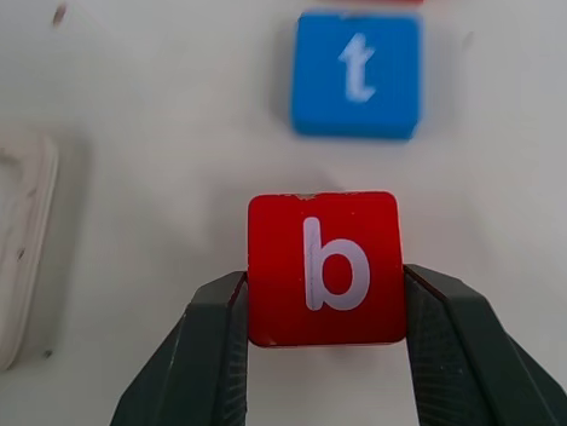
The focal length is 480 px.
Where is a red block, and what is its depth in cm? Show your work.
Position in the image: (324, 251)
Opposite edges: (248, 271), (402, 267)
Size in pixels = √((402 - 248)² + (271 - 267)²) = 154 px
Real size ≈ 3.2 cm
Distance from the camera = focal length · real size / size in pixels = 480 · 3.2 / 154 = 10.0 cm
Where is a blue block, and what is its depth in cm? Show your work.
Position in the image: (357, 63)
Opposite edges: (294, 72), (418, 77)
Size in pixels = √((418 - 294)² + (77 - 72)²) = 124 px
Real size ≈ 3.3 cm
Distance from the camera = focal length · real size / size in pixels = 480 · 3.3 / 124 = 12.8 cm
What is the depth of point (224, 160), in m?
0.134
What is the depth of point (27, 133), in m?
0.125
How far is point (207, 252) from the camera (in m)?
0.128
